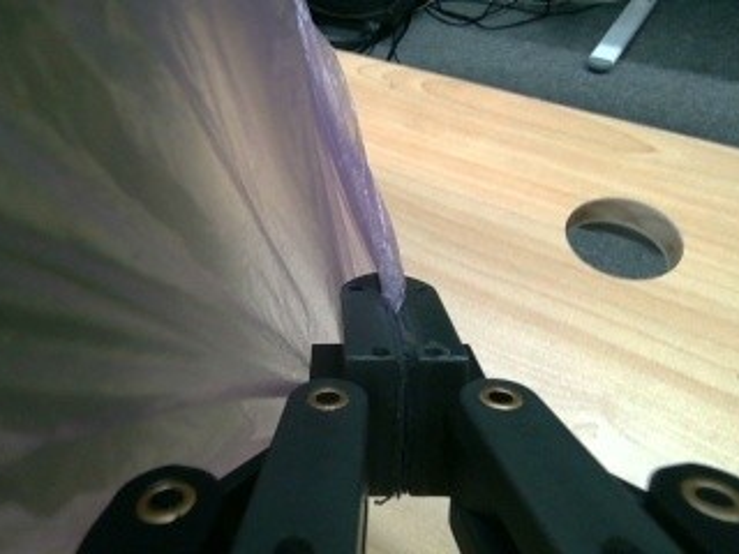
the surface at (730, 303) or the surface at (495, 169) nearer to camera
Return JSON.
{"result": "surface at (730, 303)"}
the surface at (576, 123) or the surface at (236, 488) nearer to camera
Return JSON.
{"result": "surface at (236, 488)"}
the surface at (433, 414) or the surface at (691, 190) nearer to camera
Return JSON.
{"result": "surface at (433, 414)"}
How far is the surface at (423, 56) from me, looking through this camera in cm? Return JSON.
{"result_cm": 151.0}
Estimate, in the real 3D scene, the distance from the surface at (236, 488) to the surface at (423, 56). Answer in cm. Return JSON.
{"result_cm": 161.3}
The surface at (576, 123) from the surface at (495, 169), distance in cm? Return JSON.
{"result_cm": 6.0}
